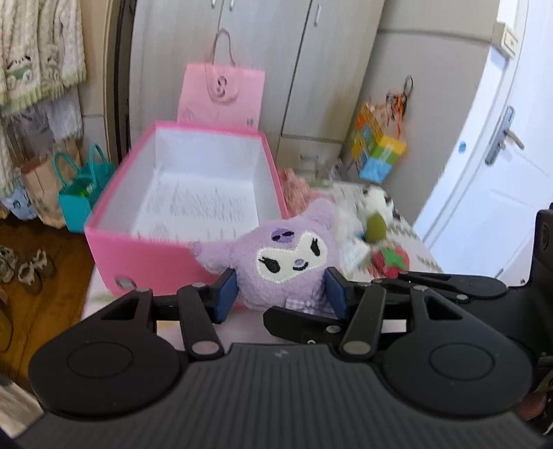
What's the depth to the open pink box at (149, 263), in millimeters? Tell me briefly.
About 216 mm from the camera.

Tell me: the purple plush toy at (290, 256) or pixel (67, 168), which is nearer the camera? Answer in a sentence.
The closer one is the purple plush toy at (290, 256).

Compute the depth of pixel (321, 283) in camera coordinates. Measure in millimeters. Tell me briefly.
Around 145 mm.

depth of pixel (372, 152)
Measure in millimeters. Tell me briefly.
Somewhere near 853 mm.

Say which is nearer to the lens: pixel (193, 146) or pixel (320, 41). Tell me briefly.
Going with pixel (193, 146).

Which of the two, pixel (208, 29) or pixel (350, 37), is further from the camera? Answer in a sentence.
Pixel (350, 37) is farther.

